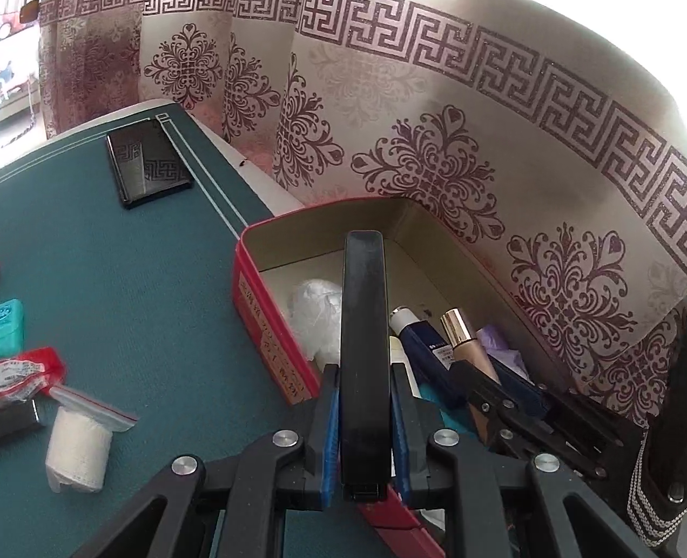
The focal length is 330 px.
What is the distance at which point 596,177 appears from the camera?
6.48 inches

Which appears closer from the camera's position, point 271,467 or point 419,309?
point 271,467

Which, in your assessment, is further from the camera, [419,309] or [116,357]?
[419,309]

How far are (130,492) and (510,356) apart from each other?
28.3cm

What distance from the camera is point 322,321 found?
20.7 cm

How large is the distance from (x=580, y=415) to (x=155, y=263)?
0.315 m

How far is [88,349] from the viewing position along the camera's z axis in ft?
0.595

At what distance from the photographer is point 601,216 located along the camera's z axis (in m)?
0.166

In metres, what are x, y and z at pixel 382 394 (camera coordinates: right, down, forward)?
(0.011, 0.034, 0.093)

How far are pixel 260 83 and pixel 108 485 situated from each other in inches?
15.73

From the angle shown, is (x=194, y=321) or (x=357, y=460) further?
(x=194, y=321)

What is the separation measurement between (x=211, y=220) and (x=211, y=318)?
10.3 centimetres

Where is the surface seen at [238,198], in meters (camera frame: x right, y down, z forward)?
(-0.104, -0.080, 0.311)

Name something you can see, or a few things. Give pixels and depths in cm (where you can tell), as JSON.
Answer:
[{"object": "red packet", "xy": [9, 373]}, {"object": "black comb", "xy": [363, 338], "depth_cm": 10.4}, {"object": "patterned curtain", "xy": [528, 197], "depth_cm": 21.4}, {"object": "red box", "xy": [263, 300], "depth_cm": 18.5}, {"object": "green table", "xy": [95, 263], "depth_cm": 22.2}, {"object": "teal case", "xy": [3, 319]}]

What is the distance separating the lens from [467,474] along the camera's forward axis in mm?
59

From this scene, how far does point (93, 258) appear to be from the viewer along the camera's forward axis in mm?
225

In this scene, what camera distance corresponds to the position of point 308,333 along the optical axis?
7.94 inches

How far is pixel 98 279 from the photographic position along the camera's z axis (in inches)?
8.48
